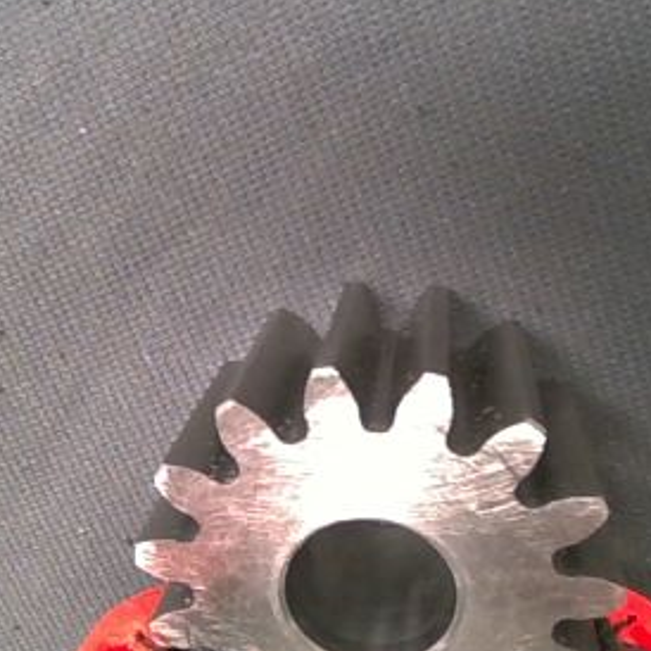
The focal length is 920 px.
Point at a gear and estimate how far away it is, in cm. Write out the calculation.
Position in the image: (383, 595)
Edge pixels: (166, 643), (532, 468)
Span in the image = sqrt((532 - 166)^2 + (643 - 468)^2) = 406 px
Actual span: about 3.6 cm
Distance = focal length * actual span / span in the image = 920 * 3.6 / 406 = 8.2 cm
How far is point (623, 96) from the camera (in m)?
0.081
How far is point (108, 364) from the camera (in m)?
0.098
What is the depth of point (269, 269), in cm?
9.2
